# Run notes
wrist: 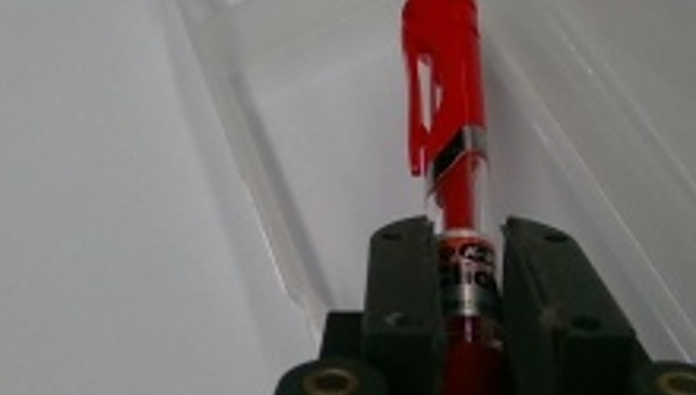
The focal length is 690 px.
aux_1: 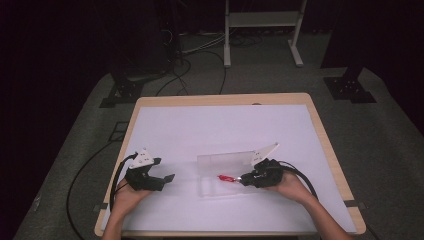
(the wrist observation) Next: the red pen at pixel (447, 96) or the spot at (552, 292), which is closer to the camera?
The spot at (552, 292).
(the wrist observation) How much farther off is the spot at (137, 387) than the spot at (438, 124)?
~1.6 inches.
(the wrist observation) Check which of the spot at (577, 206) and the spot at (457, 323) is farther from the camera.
The spot at (577, 206).
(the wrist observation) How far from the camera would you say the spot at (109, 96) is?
~7.4 inches.
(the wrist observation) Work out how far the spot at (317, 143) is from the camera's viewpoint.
~6.6 inches.
